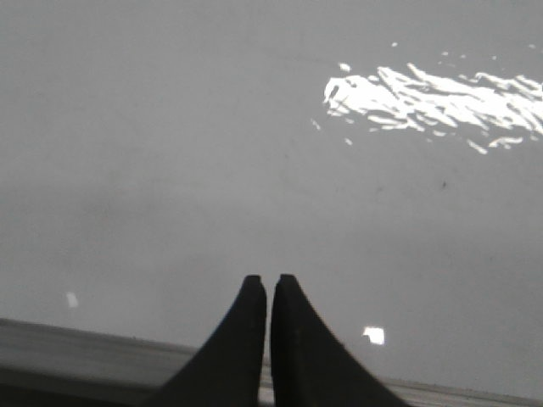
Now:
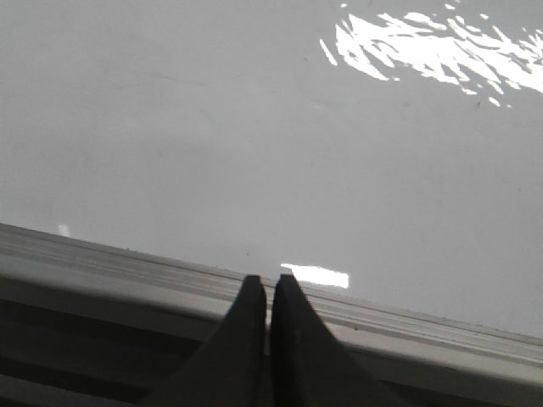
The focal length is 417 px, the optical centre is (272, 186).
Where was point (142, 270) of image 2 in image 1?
[149, 357]
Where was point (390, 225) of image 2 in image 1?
[376, 299]
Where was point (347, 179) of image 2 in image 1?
[333, 258]
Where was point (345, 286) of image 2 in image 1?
hidden
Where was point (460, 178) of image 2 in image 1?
[436, 252]
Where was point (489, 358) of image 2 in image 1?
out of view
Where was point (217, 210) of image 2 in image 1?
[216, 295]
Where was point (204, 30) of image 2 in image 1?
[199, 134]
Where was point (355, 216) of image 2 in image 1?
[343, 293]
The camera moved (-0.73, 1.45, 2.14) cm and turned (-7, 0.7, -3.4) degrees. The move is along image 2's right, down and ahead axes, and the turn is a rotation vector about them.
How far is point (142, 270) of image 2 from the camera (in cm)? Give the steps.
Match in image 1: (149, 357)
Lens distortion: small
With the camera's turn undone = (149, 357) rotated by (7, -0.7, 3.4) degrees = (140, 293)
Parallax in y = 293 - 270 = 23 px
Pixels from centre = 293 - 186 = 107 px
Depth = (focal length * move down - pixels from centre * move ahead) / parallax = (417 * 1.45 - 107 * 2.14) / 23 = (604.65 - 228.98) / 23 = 375.67 / 23 = 16.3 cm
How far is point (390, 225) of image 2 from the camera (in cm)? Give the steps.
Match in image 1: (376, 299)
Lens distortion: small
With the camera's turn undone = (376, 299) rotated by (7, -0.7, 3.4) degrees = (363, 251)
Parallax in x = 363 - 390 = -27 px
Pixels from centre = 363 - 272 = 91 px
Depth = (focal length * move right - pixels from centre * move ahead) / parallax = (417 * (-0.73) - 91 * 2.14) / (-27) = (-304.41 - 194.74) / (-27) = -499.15 / (-27) = 18.5 cm
